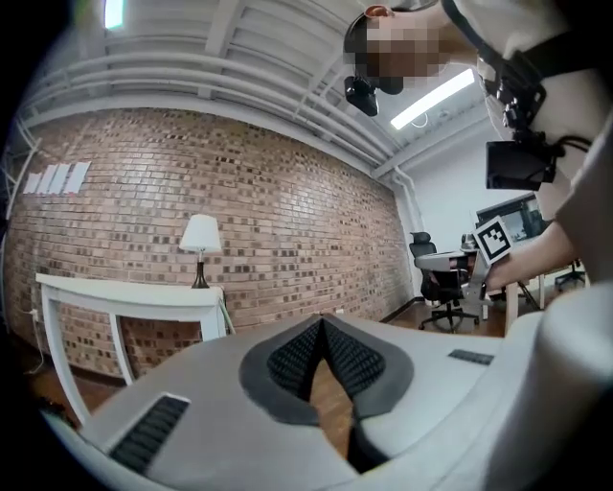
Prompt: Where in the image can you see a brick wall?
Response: (192,183)

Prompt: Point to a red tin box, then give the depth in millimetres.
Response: no red tin box in view

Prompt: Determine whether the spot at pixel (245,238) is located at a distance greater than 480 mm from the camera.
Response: yep

